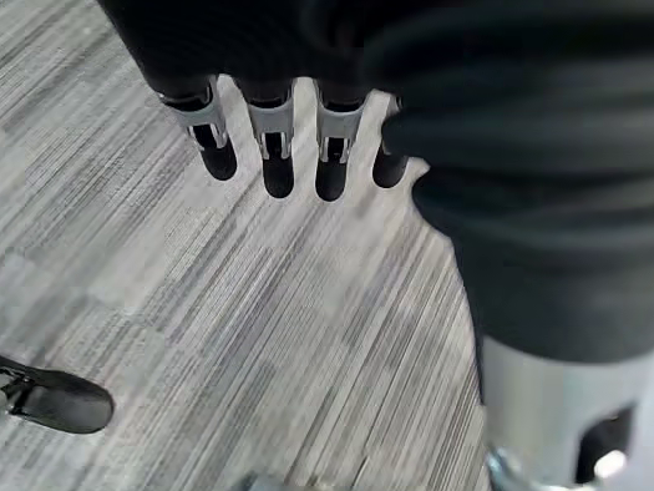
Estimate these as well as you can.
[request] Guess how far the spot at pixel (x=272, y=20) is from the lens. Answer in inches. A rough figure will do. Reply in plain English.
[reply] Looking through the camera, the spot at pixel (x=272, y=20) is about 3 inches away.
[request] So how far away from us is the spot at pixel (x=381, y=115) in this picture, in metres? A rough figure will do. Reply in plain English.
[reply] Measured from the camera, the spot at pixel (x=381, y=115) is 0.77 metres away.
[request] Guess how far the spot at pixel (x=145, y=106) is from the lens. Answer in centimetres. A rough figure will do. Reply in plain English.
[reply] Seen from the camera, the spot at pixel (x=145, y=106) lies at a depth of 60 centimetres.
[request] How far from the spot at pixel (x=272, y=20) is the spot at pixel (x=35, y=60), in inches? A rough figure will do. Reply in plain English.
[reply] The Euclidean distance from the spot at pixel (x=35, y=60) to the spot at pixel (x=272, y=20) measures 27 inches.
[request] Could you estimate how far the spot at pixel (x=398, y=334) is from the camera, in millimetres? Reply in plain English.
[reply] From where the picture was taken, the spot at pixel (x=398, y=334) is about 697 millimetres away.
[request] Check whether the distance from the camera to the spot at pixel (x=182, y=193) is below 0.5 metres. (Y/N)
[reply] N.
